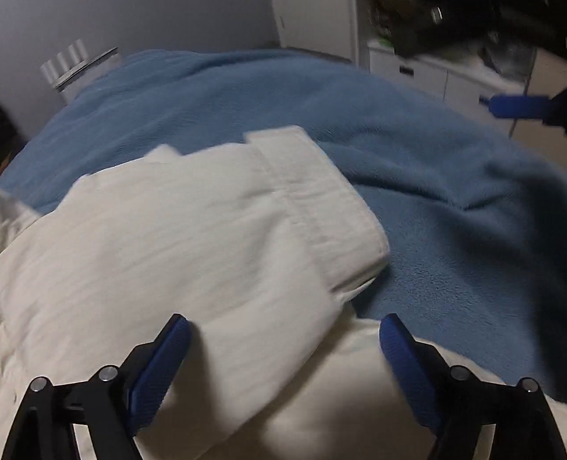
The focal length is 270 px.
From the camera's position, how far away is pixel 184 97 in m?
0.32

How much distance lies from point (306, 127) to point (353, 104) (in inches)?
2.45

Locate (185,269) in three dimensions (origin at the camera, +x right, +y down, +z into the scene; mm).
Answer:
(-49, 20, 131)

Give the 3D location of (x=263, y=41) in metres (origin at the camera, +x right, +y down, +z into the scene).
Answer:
(-0.165, -1.569, 1.869)

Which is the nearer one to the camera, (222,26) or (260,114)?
(260,114)

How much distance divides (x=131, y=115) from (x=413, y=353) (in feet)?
1.39

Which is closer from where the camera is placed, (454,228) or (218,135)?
(454,228)

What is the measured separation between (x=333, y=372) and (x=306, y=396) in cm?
1.9

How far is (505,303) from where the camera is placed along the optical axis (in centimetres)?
14.2

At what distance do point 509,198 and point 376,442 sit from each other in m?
0.22

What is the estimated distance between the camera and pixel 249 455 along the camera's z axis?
0.339 ft

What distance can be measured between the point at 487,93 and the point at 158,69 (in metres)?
1.26

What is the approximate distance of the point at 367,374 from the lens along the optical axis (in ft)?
0.40

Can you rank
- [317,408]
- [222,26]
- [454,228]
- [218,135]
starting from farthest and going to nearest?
[222,26] > [218,135] > [454,228] > [317,408]

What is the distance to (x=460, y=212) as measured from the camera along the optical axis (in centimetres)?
18.9

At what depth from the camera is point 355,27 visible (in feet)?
3.28

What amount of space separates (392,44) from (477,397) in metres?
1.50

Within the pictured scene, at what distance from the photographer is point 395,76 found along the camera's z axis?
1.15 m

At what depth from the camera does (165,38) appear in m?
1.29

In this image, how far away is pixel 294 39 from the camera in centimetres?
187.3

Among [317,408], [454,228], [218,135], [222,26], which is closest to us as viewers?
[317,408]

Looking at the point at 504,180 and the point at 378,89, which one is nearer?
the point at 504,180

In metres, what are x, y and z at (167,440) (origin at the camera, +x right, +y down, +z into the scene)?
(-0.056, 0.098, 0.092)
